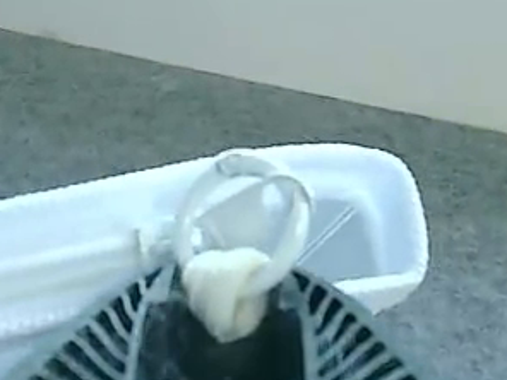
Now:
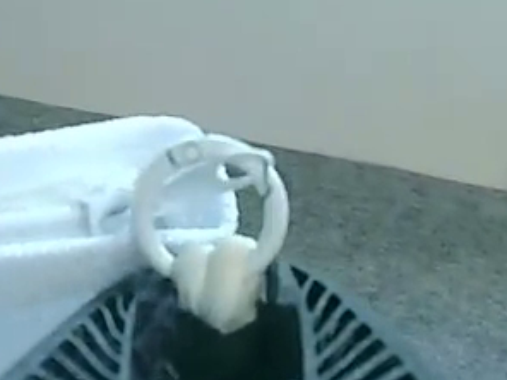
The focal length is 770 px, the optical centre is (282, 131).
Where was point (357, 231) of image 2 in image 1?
[458, 193]
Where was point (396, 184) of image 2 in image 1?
[499, 147]
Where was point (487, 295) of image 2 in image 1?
out of view
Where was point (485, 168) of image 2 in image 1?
out of view
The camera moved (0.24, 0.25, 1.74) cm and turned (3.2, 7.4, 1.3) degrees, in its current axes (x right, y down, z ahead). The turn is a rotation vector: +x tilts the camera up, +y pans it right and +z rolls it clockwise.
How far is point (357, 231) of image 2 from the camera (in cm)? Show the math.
Match in image 1: (458, 193)
Lens distortion: small
Corrected for the turn = (458, 193) rotated by (-3.2, -7.4, -1.3) degrees = (358, 232)
Shift in x = 358 - 357 = 1 px, too small to triangulate
Depth ≈ 47.0 cm
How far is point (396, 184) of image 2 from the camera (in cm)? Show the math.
Match in image 1: (499, 147)
Lens distortion: small
Corrected for the turn = (499, 147) rotated by (-3.2, -7.4, -1.3) degrees = (396, 185)
Shift in y = 185 - 184 = 1 px, too small to triangulate
Depth ≈ 52.7 cm
